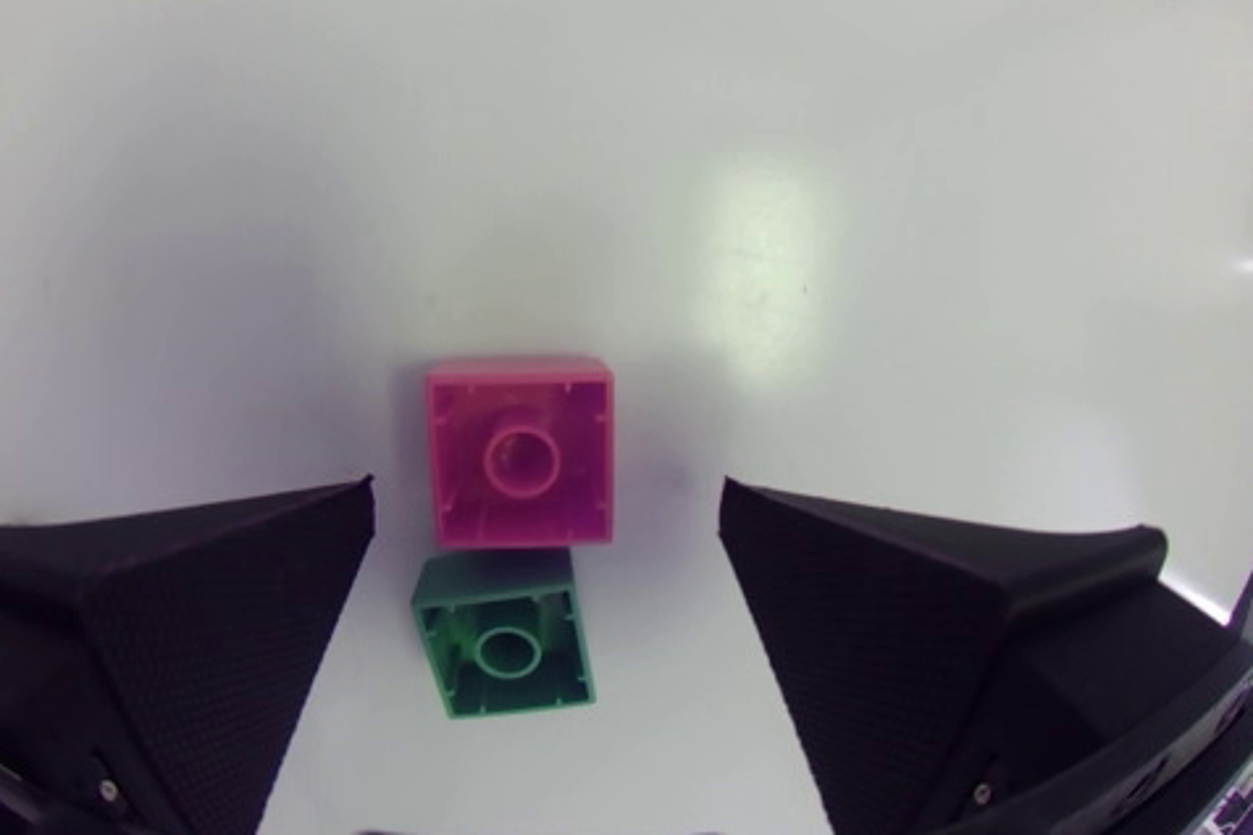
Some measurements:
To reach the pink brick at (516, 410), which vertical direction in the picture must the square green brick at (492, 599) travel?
Up.
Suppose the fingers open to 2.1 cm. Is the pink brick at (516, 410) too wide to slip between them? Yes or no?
Yes.
